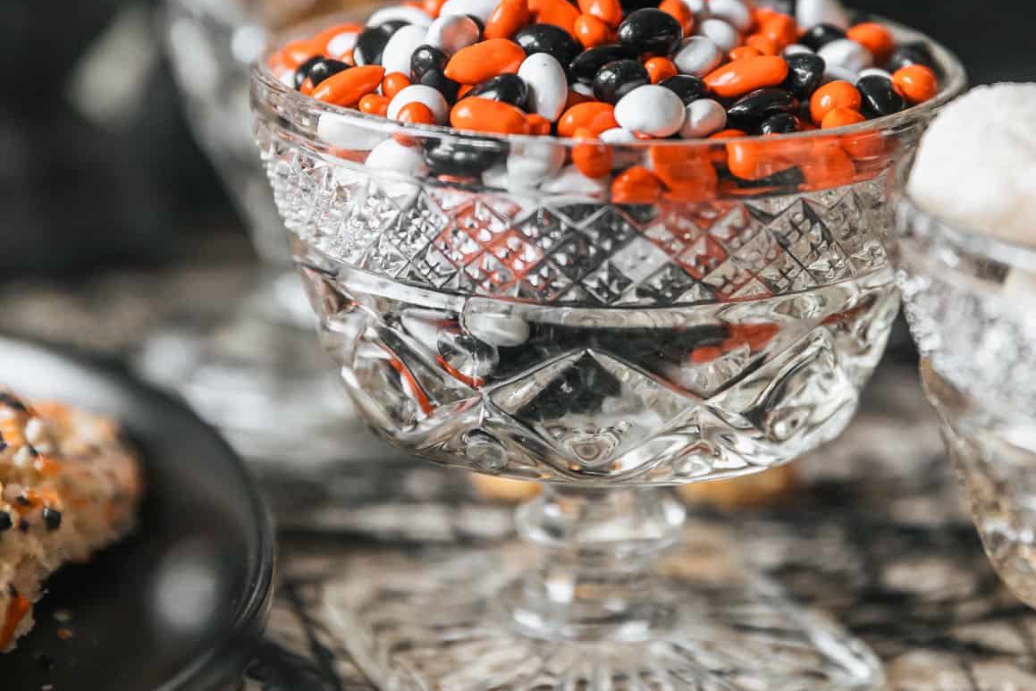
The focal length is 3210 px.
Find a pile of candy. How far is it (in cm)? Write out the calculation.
Location: (613, 80)
Edge pixels: (268, 63), (947, 80)
Size in pixels = √((947 - 268)² + (80 - 63)²) = 679 px
Real size ≈ 9.3 cm
Distance from the camera = focal length · real size / size in pixels = 3210 · 9.3 / 679 = 44.0 cm
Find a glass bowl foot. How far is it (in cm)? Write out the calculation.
Location: (602, 650)
Edge pixels: (328, 619), (882, 678)
Size in pixels = √((882 - 328)² + (678 - 619)²) = 557 px
Real size ≈ 8.3 cm
Distance from the camera = focal length · real size / size in pixels = 3210 · 8.3 / 557 = 47.8 cm
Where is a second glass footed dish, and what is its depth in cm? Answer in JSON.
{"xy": [600, 402], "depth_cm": 43.2}
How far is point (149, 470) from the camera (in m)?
0.487
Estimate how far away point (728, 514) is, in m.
0.537
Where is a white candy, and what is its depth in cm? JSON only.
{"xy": [998, 156], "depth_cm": 40.6}
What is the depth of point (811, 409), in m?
0.448
